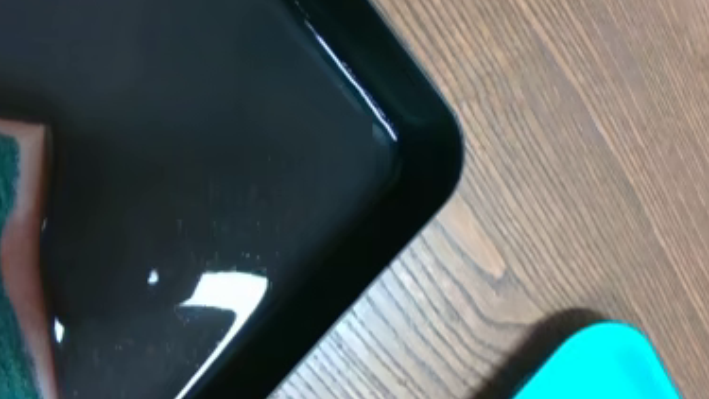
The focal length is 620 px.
**The surface at (411, 27) is how far from the camera? I need it in meters.**
The camera is 0.265 metres from the surface at (411, 27).

**The surface at (256, 339) is how far from the camera? I need it in meters.**
The camera is 0.235 metres from the surface at (256, 339).

**The surface at (65, 74) is how far from the camera? I need it in meters.**
The camera is 0.209 metres from the surface at (65, 74).

**The surface at (329, 52) is how far from the camera? I need it in meters.**
The camera is 0.244 metres from the surface at (329, 52).

**The surface at (129, 44) is how far from the camera? I need it in meters.**
The camera is 0.216 metres from the surface at (129, 44).

**The surface at (588, 335) is how far from the camera? I need it in meters.**
The camera is 0.298 metres from the surface at (588, 335).

**What's the straight distance from the surface at (588, 335) over to the surface at (65, 74)? I need it in meters.**
The distance is about 0.254 metres.

**Please tell me the depth of the surface at (462, 23) as seen from the camera. I need it in meters.**
Close to 0.276 metres.

